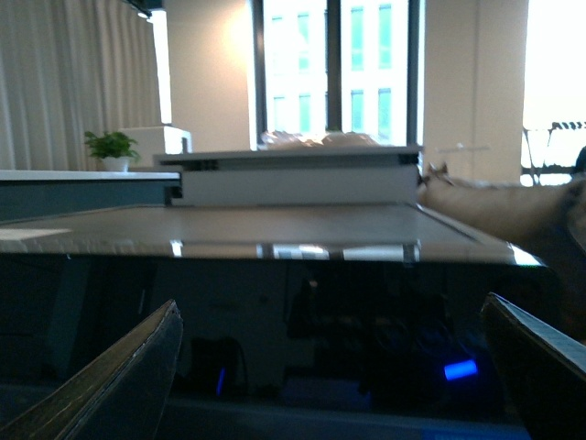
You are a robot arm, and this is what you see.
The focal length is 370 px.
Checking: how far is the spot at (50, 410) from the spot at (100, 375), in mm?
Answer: 9 millimeters
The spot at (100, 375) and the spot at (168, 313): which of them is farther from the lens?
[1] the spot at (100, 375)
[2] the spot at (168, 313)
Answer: [2]
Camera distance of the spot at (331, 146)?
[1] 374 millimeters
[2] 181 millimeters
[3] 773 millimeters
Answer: [3]
